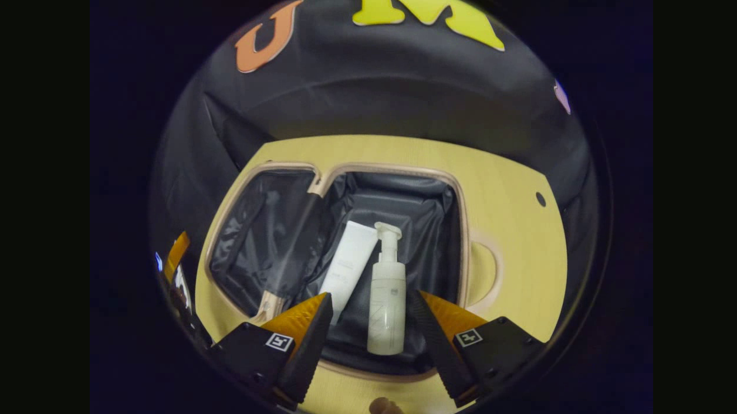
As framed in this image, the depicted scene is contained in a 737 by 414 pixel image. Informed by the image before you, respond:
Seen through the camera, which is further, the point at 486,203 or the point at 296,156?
the point at 296,156

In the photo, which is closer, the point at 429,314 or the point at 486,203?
the point at 429,314

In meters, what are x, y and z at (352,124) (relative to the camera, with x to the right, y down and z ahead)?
(-0.044, -0.271, 0.505)

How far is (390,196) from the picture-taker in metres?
0.346

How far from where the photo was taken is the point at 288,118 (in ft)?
1.451

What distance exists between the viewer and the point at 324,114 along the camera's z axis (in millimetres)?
461

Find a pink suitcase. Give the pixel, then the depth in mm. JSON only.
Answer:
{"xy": [462, 231], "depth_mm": 223}

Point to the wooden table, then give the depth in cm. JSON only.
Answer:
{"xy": [512, 191], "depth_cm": 35.6}

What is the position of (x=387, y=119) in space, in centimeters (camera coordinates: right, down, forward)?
(5.4, -29.1, 50.7)

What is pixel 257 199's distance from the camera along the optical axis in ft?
1.175

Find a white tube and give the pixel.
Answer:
(350, 264)

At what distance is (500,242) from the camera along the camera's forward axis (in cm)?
29.2

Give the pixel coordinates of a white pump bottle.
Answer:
(388, 297)

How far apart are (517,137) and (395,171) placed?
47.3 centimetres

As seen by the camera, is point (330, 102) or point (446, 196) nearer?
point (446, 196)

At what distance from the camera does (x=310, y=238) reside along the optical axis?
273mm

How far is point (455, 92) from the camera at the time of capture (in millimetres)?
394

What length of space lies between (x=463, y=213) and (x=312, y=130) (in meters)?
0.459

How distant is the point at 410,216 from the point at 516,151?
1.600ft

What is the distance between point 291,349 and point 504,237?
37.9 cm

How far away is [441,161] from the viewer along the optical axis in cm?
42.4
